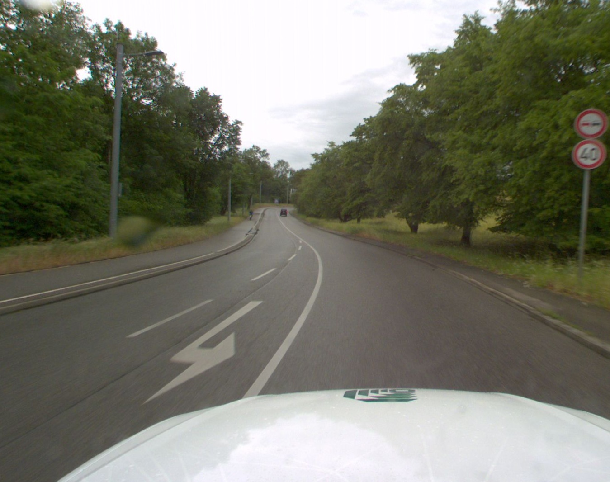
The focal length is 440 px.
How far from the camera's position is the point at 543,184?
11.5 m

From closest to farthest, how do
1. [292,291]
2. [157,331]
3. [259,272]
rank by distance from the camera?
[157,331] → [292,291] → [259,272]

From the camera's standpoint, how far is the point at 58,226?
18.5 m

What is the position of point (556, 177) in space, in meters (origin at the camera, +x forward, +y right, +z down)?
(11.26, 7.09, -1.75)

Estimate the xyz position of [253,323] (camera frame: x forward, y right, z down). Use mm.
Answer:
(7045, -718, 1245)

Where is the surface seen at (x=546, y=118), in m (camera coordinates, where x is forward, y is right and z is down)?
(11.20, 6.75, -3.36)

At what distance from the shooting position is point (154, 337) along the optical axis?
6.54m

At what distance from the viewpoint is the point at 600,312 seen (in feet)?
20.4

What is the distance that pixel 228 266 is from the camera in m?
16.5

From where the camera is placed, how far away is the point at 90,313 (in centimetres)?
876

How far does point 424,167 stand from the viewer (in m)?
21.9

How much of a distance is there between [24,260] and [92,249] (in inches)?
132

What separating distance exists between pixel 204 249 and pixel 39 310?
14.0 meters

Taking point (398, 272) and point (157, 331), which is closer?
point (157, 331)

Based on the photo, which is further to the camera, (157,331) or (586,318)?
(157,331)

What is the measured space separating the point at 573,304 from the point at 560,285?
1.71 metres

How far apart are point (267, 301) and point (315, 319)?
2037mm

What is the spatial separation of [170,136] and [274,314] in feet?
105

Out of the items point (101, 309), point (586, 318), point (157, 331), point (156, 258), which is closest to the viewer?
point (586, 318)

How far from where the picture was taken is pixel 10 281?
39.2ft

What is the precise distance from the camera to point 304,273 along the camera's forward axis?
13.5 metres

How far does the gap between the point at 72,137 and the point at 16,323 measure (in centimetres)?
1865

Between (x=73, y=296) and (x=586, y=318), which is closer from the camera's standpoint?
(x=586, y=318)
